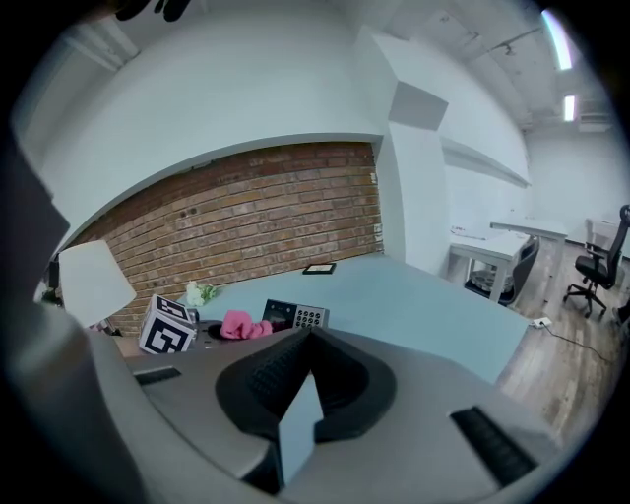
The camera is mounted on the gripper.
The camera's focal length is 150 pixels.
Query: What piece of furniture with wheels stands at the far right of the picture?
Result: A black office chair
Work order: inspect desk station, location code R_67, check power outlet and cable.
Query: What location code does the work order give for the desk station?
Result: The location code for the desk station is R_67.
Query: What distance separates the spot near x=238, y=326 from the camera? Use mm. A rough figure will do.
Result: Roughly 220 millimeters
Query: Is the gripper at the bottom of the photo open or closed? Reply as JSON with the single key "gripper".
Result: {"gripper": "open"}
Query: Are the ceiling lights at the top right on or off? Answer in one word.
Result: On
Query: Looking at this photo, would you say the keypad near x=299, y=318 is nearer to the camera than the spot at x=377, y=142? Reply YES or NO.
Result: YES
